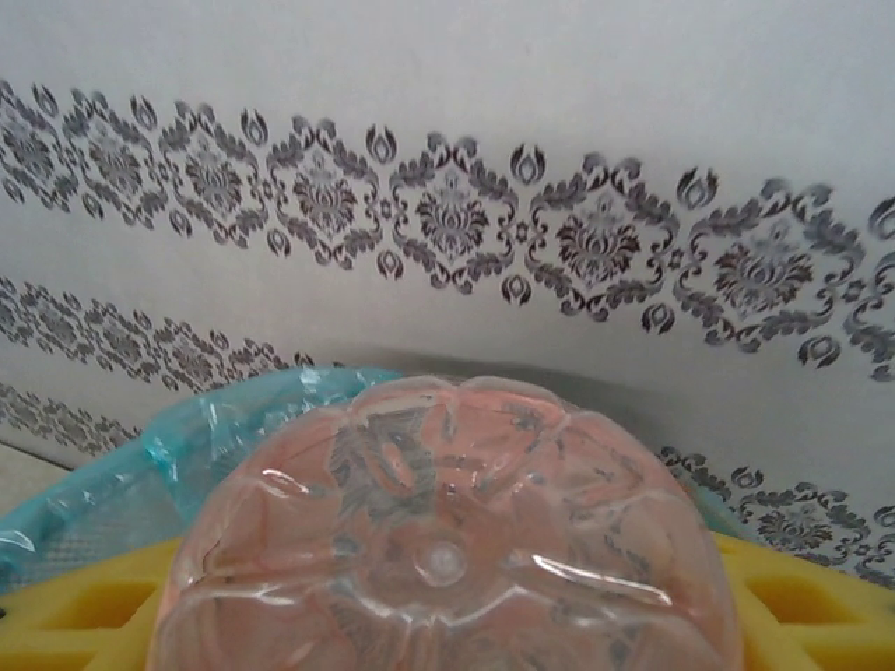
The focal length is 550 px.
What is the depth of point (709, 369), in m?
0.228
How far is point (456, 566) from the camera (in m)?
0.067
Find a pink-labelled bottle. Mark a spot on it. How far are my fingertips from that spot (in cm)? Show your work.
Where the fingertips would meet: pixel (451, 549), depth ≈ 9.3 cm
Pink-labelled bottle: pixel (434, 524), depth ≈ 7.1 cm
Forward = object depth - fingertip depth = 7.1 - 9.3 = -2.2 cm
Right of the fingertips ≈ -0.2 cm
Down from the fingertips ≈ -1.2 cm
Total distance = √(forward² + right² + down²) = √((-2.2)² + (-0.2)² + (-1.2)²) = 2.5 cm
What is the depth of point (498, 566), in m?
0.067
